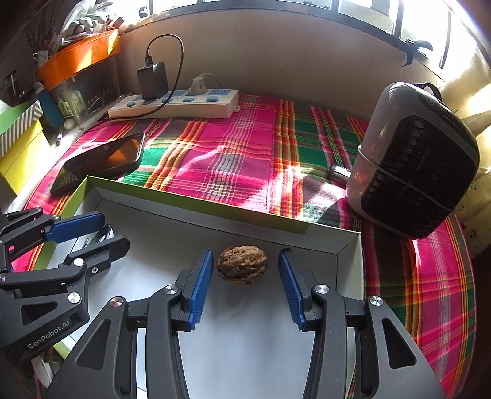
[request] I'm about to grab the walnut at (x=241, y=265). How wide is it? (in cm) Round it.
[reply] 3 centimeters
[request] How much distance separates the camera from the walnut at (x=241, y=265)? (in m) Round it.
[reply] 0.11 meters
